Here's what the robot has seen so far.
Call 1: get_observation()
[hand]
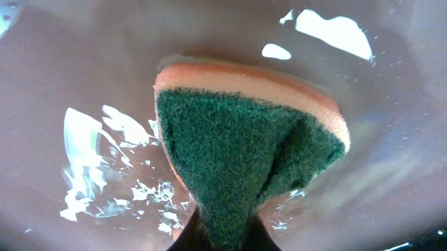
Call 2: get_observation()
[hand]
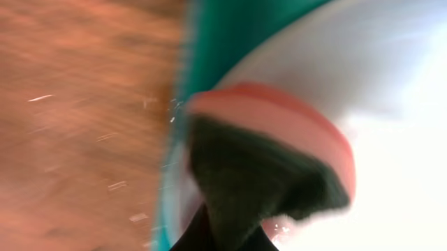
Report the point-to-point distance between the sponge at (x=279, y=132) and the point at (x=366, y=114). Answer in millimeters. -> 32 millimetres
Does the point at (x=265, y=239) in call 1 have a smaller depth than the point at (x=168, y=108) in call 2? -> yes
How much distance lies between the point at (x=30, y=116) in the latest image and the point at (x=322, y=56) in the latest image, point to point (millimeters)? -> 155 millimetres
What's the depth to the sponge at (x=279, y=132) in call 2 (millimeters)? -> 85 millimetres
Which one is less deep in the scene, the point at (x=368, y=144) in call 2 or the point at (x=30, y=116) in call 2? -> the point at (x=368, y=144) in call 2
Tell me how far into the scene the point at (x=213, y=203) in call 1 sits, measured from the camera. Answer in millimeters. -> 68 millimetres
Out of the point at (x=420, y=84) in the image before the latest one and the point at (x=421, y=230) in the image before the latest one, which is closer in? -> the point at (x=420, y=84) in the image before the latest one
